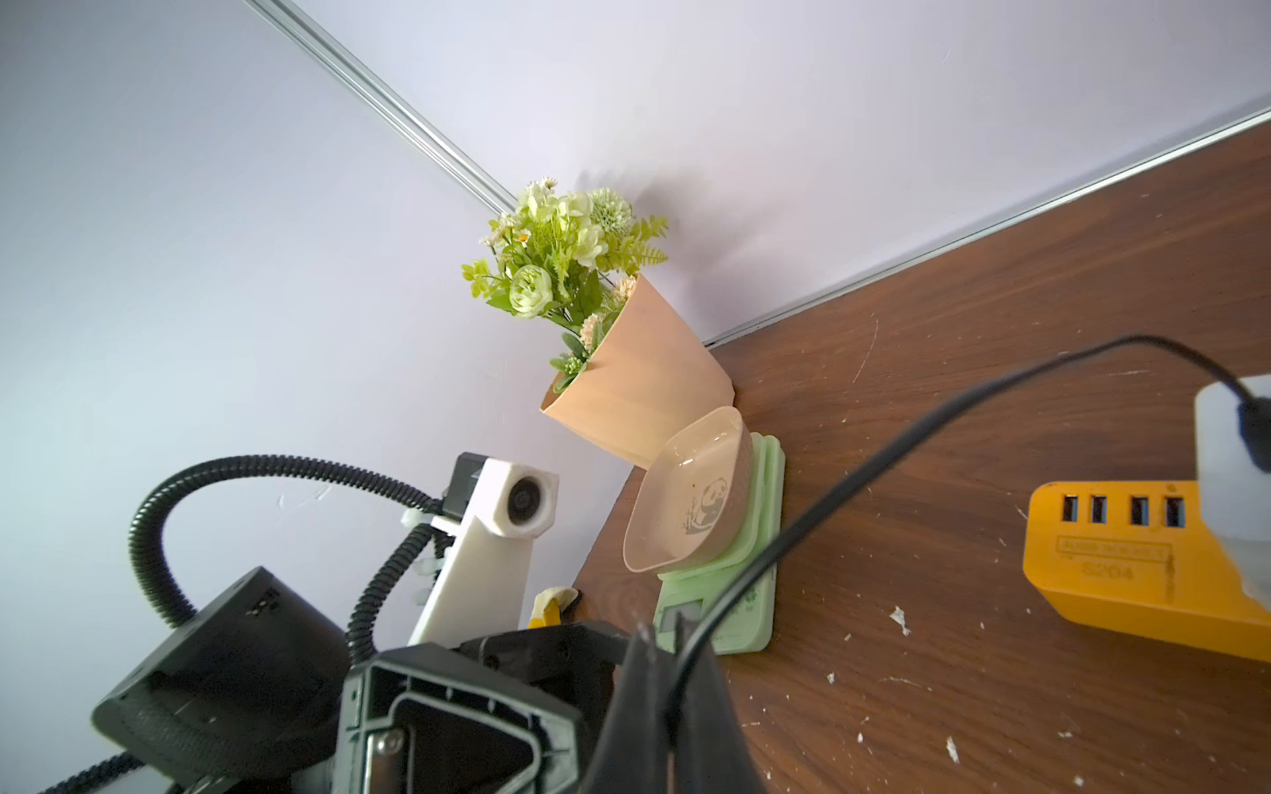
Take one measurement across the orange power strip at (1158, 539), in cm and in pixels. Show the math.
Physical size ≈ 5.7 cm
Edge pixels: (1139, 635), (1170, 482)
Size in pixels = √((1170 − 1139)² + (635 − 482)²) = 156 px
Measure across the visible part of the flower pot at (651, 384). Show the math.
Physical size ≈ 16.5 cm
Edge pixels: (599, 446), (692, 332)
Size in pixels = √((692 − 599)² + (446 − 332)²) = 147 px
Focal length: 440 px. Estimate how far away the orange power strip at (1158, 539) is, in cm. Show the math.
Distance from the camera = focal length × physical size ÷ size in pixels = 440 × 5.7 ÷ 156 = 16.1 cm
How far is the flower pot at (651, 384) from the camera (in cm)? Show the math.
Distance from the camera = focal length × physical size ÷ size in pixels = 440 × 16.5 ÷ 147 = 49.4 cm
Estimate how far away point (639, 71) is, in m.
0.447
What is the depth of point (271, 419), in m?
0.540
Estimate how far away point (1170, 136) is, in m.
0.291
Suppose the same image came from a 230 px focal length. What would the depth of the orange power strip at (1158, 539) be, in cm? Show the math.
Distance from the camera = focal length × physical size ÷ size in pixels = 230 × 5.7 ÷ 156 = 8.4 cm
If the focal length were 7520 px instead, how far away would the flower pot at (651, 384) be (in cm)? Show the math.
Distance from the camera = focal length × physical size ÷ size in pixels = 7520 × 16.5 ÷ 147 = 844.1 cm
